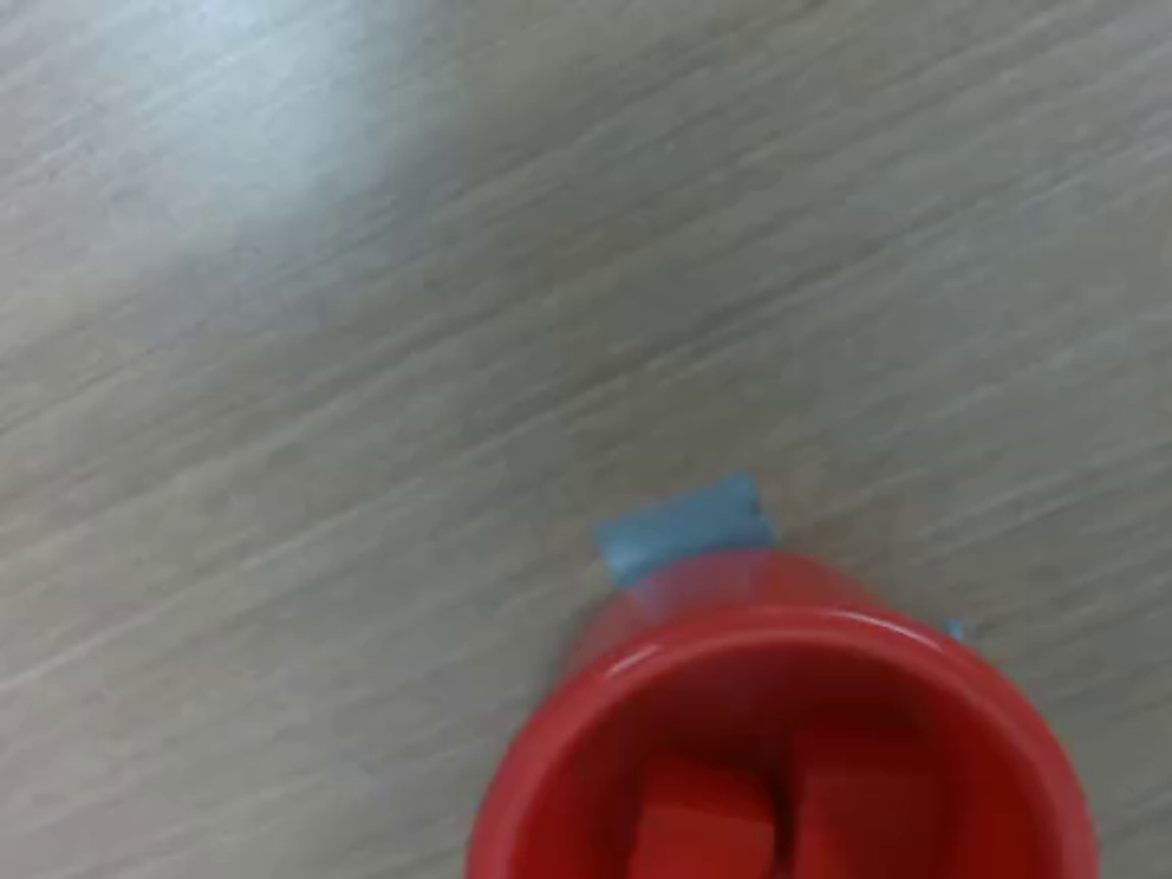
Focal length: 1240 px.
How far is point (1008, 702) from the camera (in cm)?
18.4
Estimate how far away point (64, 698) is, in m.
0.257
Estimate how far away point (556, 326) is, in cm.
24.4
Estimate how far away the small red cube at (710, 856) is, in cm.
22.8
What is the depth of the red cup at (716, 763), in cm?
18.5
